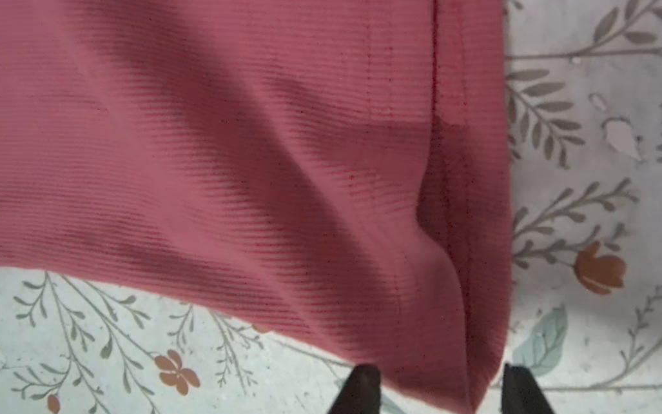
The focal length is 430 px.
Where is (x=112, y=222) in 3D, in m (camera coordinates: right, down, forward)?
(-0.068, 0.003, 0.165)

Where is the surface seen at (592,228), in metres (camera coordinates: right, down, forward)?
(0.063, 0.006, 0.094)

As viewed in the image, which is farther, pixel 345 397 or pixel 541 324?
pixel 541 324

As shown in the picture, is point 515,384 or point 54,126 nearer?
point 515,384

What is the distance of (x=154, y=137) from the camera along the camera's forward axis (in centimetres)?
12.2

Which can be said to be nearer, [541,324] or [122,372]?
[541,324]

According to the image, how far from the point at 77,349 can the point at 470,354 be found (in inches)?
6.52

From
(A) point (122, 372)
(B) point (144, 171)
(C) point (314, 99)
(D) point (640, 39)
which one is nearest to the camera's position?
(D) point (640, 39)

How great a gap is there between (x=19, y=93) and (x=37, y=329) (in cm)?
10.3

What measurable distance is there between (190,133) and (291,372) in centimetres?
8.2

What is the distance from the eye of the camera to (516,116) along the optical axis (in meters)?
0.094

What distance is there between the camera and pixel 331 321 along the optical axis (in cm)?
12.3

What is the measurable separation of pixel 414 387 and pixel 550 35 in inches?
3.51

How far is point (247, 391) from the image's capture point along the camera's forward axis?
0.173 meters

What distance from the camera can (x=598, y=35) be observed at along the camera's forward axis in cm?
7.9

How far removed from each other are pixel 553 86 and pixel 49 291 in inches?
7.91

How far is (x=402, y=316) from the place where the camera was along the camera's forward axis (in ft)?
0.384

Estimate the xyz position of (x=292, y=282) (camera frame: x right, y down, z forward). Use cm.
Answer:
(-0.9, 1.8, 12.4)

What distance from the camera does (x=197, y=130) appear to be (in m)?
0.119

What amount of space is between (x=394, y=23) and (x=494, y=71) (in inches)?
0.99

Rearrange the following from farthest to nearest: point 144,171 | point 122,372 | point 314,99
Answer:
point 122,372, point 144,171, point 314,99

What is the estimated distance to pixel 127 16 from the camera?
0.386 ft

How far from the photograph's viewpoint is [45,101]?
0.153m
